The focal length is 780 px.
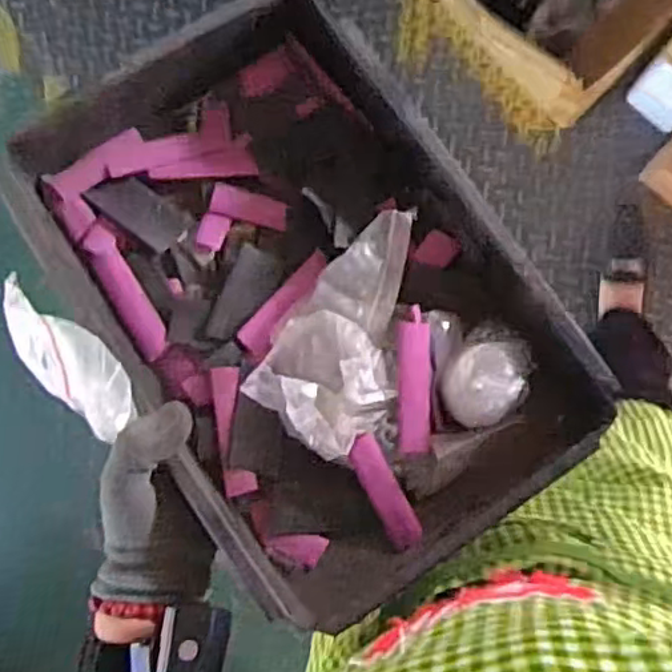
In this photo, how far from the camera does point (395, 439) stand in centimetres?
48.4

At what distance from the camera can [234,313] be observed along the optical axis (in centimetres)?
50.7

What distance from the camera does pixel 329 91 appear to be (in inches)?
22.42

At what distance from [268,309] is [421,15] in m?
1.02

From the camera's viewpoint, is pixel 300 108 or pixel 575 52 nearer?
pixel 300 108

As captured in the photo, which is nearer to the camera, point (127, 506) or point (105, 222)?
point (127, 506)

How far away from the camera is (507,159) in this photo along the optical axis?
1.36 meters

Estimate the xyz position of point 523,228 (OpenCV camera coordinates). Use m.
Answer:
(0.332, -0.190, 1.374)

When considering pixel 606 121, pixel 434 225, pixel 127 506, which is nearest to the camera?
pixel 127 506

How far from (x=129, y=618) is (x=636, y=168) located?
1.19 metres

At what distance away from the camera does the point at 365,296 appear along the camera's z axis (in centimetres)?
50.8

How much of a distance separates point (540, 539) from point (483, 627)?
0.638ft

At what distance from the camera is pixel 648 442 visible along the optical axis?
2.344ft

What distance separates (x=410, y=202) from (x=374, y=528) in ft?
0.74

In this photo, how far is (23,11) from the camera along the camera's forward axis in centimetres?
151.1

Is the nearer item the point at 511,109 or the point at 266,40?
the point at 266,40

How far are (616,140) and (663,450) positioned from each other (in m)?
0.80

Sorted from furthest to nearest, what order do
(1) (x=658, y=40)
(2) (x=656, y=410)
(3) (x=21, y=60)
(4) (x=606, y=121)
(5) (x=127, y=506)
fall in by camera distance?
(3) (x=21, y=60)
(4) (x=606, y=121)
(1) (x=658, y=40)
(2) (x=656, y=410)
(5) (x=127, y=506)

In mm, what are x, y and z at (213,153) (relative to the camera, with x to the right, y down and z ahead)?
(-87, -129, 561)

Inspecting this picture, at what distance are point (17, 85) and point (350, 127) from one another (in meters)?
1.20

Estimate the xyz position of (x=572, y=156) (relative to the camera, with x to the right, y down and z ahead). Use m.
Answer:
(0.416, -0.315, 1.367)

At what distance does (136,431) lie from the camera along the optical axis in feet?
1.42

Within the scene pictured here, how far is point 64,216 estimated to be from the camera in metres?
0.54
